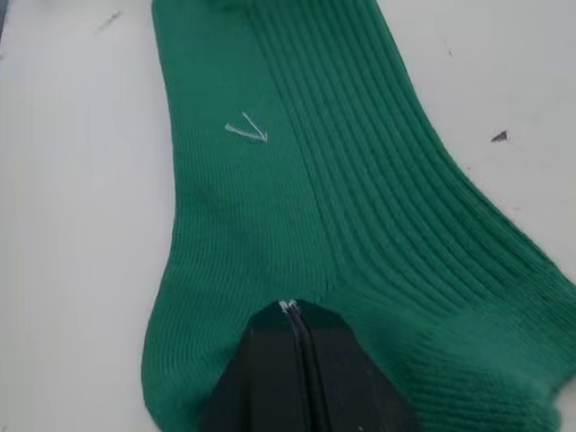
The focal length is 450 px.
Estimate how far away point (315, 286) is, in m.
0.104
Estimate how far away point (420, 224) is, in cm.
11.2
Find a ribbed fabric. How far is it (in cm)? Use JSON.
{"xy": [344, 170], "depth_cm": 12.3}
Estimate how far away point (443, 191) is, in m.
0.115
